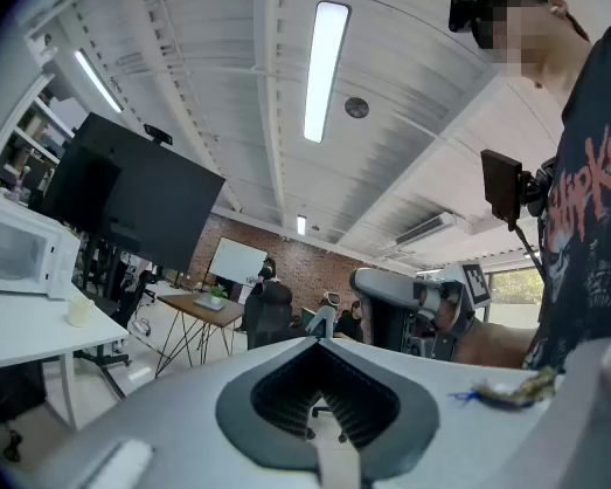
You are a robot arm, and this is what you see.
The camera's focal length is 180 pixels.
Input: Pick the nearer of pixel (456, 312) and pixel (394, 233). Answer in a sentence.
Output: That would be pixel (456, 312).
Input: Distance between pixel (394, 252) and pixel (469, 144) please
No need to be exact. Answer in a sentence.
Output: I'd say 316 centimetres.
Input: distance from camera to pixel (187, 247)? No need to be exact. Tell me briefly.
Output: Roughly 112 centimetres.
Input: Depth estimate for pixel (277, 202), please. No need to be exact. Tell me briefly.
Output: 385 centimetres, roughly.
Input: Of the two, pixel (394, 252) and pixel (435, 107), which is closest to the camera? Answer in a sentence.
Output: Pixel (435, 107) sits closer.
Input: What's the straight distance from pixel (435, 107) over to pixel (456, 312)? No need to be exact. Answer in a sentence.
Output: They're about 191 centimetres apart.
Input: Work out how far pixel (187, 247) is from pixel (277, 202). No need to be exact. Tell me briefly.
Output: Just about 290 centimetres.
